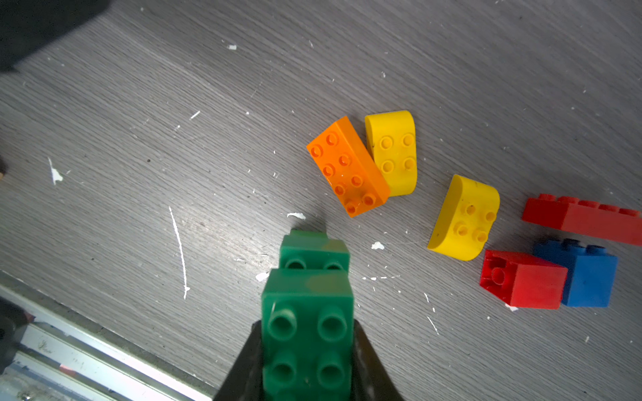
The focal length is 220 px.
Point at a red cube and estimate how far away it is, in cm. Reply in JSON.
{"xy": [525, 280], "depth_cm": 16.8}
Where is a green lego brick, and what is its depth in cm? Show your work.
Position in the image: (308, 298)
Edge pixels: (261, 335), (352, 335)
Size in pixels = 352 - 261 = 91 px
Physical size ~ 3.2 cm
Depth = focal length * physical size / size in pixels = 220 * 3.2 / 91 = 7.7 cm
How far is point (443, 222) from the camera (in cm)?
18.4
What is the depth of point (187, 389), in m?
0.216
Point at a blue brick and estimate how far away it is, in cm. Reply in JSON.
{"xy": [556, 251], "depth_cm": 17.8}
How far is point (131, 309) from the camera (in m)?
0.206
